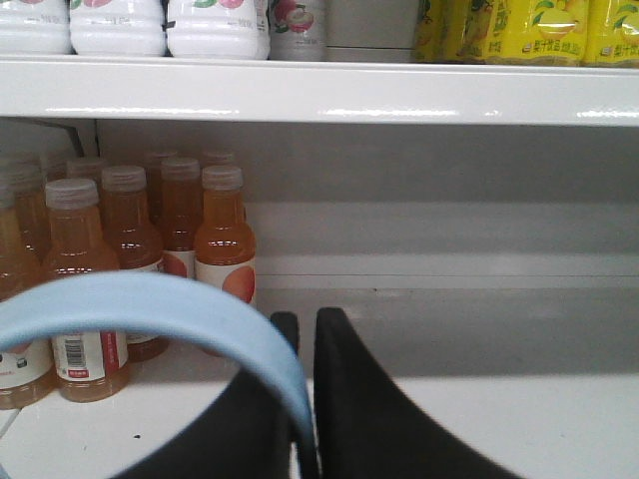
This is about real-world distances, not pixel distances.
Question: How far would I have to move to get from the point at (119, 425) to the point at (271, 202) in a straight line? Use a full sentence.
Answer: The point at (119, 425) and the point at (271, 202) are 31.5 cm apart.

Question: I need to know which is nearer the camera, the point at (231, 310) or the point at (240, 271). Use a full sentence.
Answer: Between the point at (231, 310) and the point at (240, 271), the one closer to the camera is the point at (231, 310).

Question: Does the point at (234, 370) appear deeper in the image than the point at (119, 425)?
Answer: Yep.

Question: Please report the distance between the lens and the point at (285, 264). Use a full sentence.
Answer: Judging by eye, the point at (285, 264) is 66.7 cm from the camera.

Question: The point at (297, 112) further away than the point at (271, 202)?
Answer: Nope.

